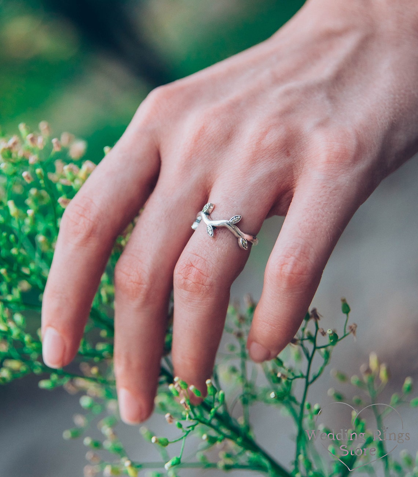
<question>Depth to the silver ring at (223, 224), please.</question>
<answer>16 cm</answer>
